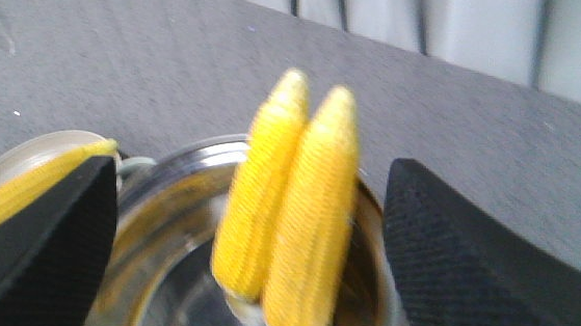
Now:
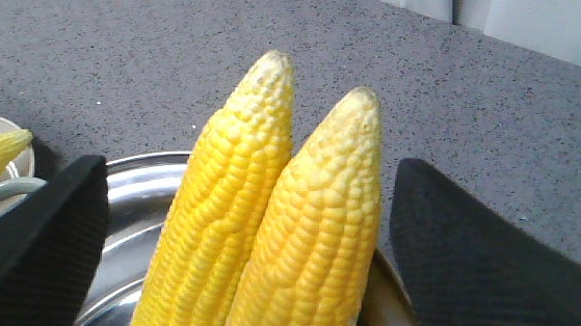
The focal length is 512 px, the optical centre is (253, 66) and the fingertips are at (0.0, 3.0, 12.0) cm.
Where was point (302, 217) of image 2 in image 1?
[318, 154]
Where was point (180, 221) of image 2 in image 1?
[248, 167]
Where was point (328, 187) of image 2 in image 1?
[330, 137]
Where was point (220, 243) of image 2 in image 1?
[273, 178]
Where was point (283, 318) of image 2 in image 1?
[313, 213]
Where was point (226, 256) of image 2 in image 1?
[276, 186]
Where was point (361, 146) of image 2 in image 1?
[346, 115]
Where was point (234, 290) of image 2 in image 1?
[281, 205]
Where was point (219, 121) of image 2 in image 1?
[268, 108]
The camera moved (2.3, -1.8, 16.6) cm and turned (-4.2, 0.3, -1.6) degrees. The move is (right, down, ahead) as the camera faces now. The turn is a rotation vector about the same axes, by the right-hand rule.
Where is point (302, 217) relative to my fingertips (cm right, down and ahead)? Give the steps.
In image 1: (318, 154)
Lens distortion: small
Corrected for the turn = (318, 154) rotated by (4.2, -0.3, 1.6) degrees = (313, 117)
Parallax in y = 117 − 217 = -100 px
Pixels from centre = 117 − 66 = 51 px
Depth = (focal length × move down − pixels from centre × move ahead) / parallax = (512 × (-1.8) − 51 × 16.6) / (-100) = (-921.6 − 846.6) / (-100) = -1768.2 / (-100) = 17.7 cm
Right of the camera = (x − centre x) × depth / focal length = (302 − 253) × 17.7 / 512 = 1.7 cm
Down from the camera = (y − centre y) × depth / focal length = (217 − 66) × 17.7 / 512 = 5.2 cm
From the fingertips = (right, down, depth) − fingertips = (1.7, 5.2, 17.7) − (0.0, 3.0, 12.0) = (1.7, 2.2, 5.7) cm
Would the fingertips close on that exact spot? no
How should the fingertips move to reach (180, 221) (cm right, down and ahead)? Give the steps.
In image 1: (248, 167)
Lens distortion: small
Corrected for the turn = (248, 167) rotated by (4.2, -0.3, 1.6) degrees = (243, 128)
Parallax in y = 128 − 221 = -93 px
Pixels from centre = 128 − 66 = 62 px
Depth = (focal length × move down − pixels from centre × move ahead) / parallax = (512 × (-1.8) − 62 × 16.6) / (-93) = (-921.6 − 1029.2) / (-93) = -1950.8 / (-93) = 21.0 cm
Right of the camera = (x − centre x) × depth / focal length = (180 − 253) × 21.0 / 512 = -3.0 cm
Down from the camera = (y − centre y) × depth / focal length = (221 − 66) × 21.0 / 512 = 6.4 cm
From the fingertips = (right, down, depth) − fingertips = (-3.0, 6.4, 21.0) − (0.0, 3.0, 12.0) = (-3.0, 3.4, 9.0) cm
Would the fingertips close on that exact spot? no
